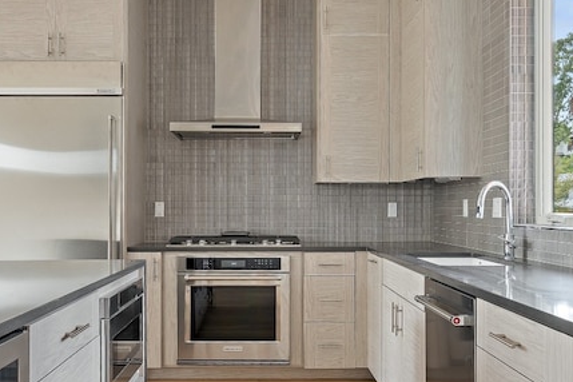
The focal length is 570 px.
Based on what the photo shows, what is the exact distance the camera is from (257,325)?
3641 millimetres

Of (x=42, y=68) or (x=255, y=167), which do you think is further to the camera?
(x=255, y=167)

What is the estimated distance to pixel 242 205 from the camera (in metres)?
4.22

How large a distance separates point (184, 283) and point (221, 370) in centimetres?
65

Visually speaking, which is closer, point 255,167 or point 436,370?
point 436,370

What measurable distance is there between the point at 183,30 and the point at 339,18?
3.82 feet

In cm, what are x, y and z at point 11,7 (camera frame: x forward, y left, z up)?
(361, 174, 116)

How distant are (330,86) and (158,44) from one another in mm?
1337

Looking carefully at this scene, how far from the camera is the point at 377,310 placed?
3418 mm

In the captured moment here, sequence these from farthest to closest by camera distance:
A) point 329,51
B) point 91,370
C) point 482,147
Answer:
point 329,51
point 482,147
point 91,370

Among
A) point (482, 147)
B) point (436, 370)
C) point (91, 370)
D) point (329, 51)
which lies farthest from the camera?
point (329, 51)

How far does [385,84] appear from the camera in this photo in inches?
153

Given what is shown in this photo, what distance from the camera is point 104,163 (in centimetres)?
350

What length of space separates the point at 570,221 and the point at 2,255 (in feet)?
10.5

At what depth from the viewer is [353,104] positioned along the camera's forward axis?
3868 mm

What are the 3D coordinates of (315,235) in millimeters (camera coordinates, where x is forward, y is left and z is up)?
(4225, -216, -332)

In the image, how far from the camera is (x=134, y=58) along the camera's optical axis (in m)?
3.80

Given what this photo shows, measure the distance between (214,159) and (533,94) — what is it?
2.22 m

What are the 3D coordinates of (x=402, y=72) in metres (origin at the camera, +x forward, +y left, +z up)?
(3.82, -0.76, 0.78)

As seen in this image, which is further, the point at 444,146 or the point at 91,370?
the point at 444,146

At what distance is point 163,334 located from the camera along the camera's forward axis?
3607mm

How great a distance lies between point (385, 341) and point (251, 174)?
1643mm

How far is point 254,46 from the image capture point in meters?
4.03
